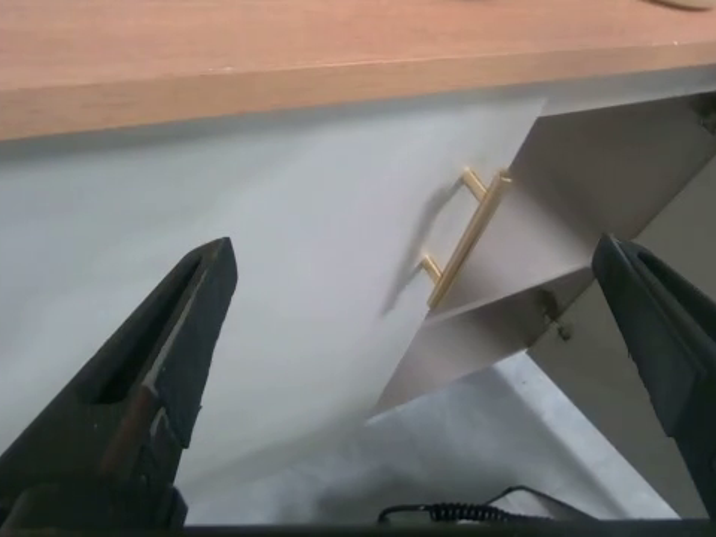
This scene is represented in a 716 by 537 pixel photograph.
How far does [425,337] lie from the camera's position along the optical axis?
35.25 inches

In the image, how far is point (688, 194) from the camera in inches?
23.37

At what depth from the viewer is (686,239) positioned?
2.009 ft

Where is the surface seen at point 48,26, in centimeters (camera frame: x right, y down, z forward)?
(-8.9, -7.0, 14.3)

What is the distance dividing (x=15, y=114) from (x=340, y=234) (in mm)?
185

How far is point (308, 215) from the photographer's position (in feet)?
0.857

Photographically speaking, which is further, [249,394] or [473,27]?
[249,394]

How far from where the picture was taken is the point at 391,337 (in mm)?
516

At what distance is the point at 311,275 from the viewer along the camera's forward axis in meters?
0.319

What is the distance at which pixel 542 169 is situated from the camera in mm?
807

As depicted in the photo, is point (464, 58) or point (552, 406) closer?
point (464, 58)

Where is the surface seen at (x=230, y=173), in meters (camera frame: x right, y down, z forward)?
(-0.053, -0.040, 0.205)

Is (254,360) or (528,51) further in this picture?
(254,360)

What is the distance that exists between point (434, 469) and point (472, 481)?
75mm

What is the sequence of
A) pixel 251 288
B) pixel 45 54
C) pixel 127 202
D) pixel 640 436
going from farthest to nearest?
pixel 640 436, pixel 251 288, pixel 127 202, pixel 45 54

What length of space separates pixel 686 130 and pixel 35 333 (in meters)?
0.688

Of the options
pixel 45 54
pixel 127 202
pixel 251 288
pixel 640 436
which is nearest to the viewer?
pixel 45 54

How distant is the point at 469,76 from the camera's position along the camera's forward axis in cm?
19.9

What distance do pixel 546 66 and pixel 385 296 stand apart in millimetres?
238

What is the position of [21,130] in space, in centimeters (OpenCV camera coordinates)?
(-8.9, -3.7, 13.2)

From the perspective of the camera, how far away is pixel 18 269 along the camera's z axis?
7.45 inches

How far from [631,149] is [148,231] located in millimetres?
663

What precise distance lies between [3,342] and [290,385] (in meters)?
0.284
